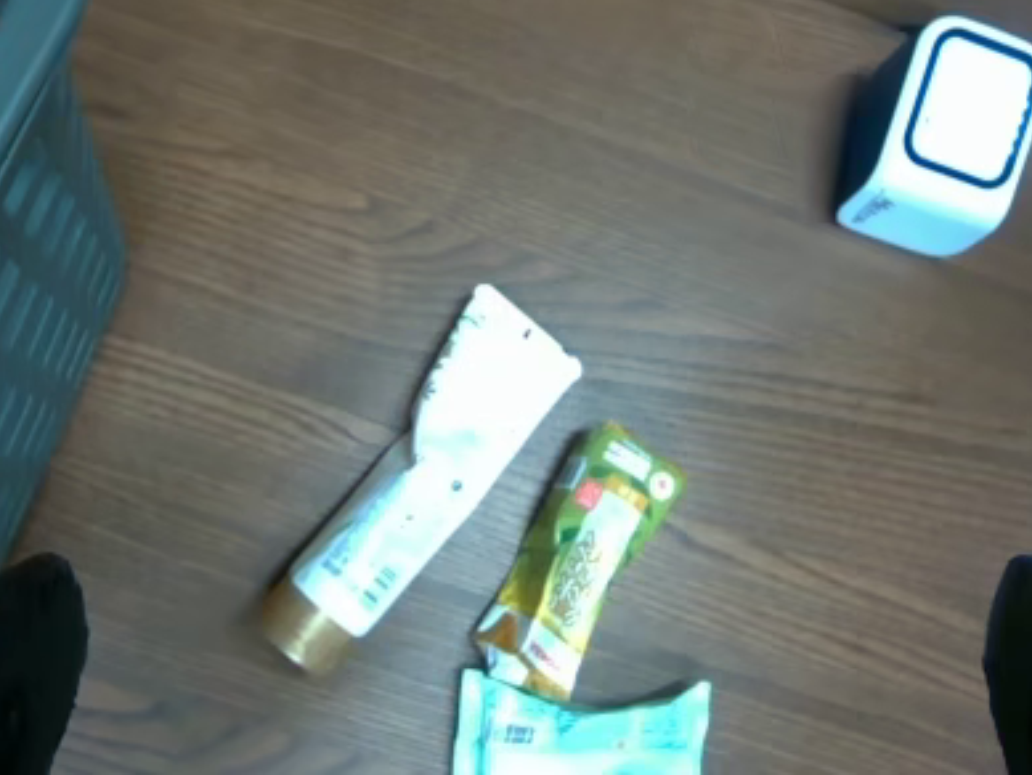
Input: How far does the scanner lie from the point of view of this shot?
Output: 20.1 inches
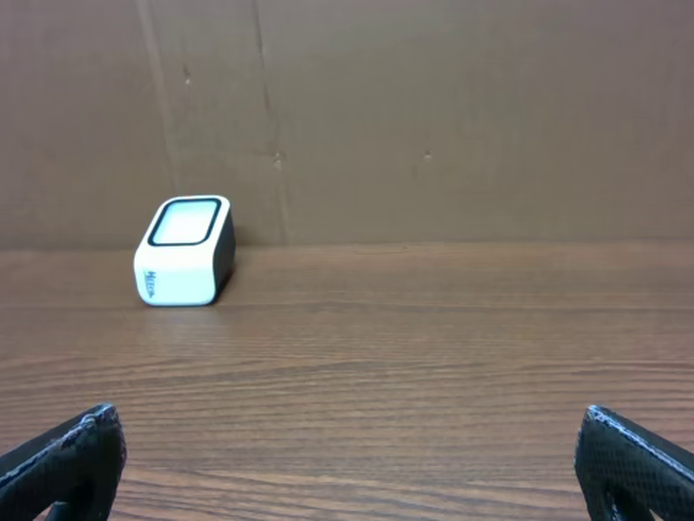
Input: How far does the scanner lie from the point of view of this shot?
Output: 19.8 inches
